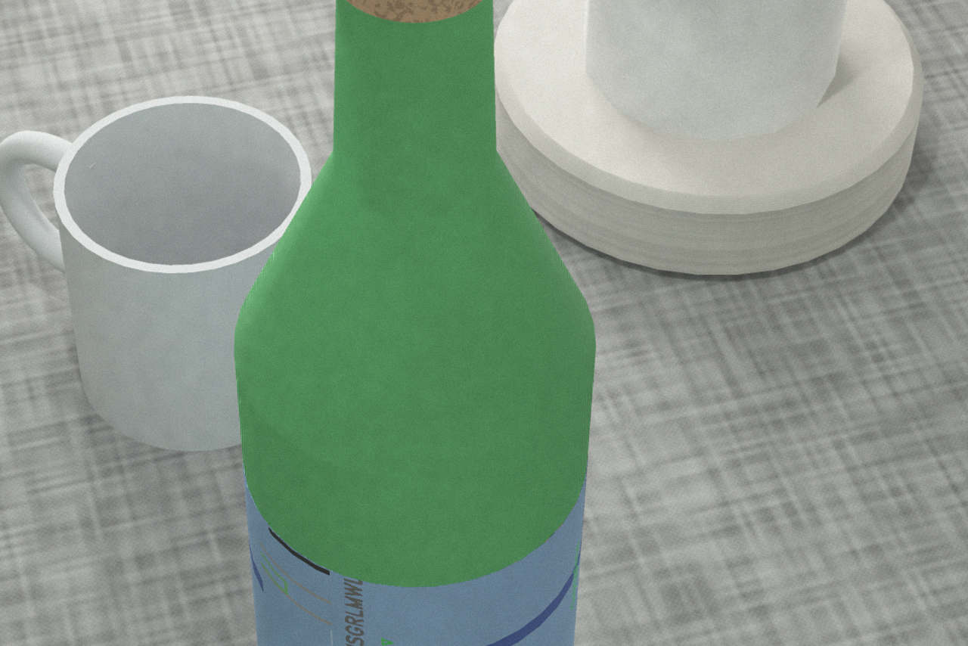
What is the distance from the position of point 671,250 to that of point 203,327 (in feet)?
0.536

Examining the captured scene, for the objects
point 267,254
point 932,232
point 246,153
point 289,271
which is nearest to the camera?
point 289,271

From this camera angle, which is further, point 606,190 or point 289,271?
point 606,190

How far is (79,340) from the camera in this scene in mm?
731

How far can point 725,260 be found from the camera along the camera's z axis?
78.1 centimetres

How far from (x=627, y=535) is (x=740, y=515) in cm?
3.5

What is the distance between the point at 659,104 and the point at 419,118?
0.336 meters

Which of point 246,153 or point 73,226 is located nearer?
point 73,226

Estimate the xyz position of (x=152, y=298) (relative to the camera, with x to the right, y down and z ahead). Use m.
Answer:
(-0.093, -0.007, 0.689)

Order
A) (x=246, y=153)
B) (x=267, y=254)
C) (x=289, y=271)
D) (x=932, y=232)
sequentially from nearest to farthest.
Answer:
(x=289, y=271), (x=267, y=254), (x=246, y=153), (x=932, y=232)

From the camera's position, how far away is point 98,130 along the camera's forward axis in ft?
2.362

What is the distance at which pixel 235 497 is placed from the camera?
28.52 inches

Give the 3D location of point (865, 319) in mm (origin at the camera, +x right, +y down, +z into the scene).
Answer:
(121, -1, 779)

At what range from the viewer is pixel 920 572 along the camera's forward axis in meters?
0.710

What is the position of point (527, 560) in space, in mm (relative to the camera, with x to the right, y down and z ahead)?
(9, 51, 524)

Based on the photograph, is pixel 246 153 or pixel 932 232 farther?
pixel 932 232

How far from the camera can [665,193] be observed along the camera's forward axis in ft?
2.516

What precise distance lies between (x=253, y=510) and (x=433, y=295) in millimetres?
85

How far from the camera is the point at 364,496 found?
496mm

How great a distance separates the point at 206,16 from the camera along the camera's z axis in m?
0.875

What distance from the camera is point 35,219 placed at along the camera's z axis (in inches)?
29.90

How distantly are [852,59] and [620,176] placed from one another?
98 millimetres

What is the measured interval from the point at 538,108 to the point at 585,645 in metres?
0.190
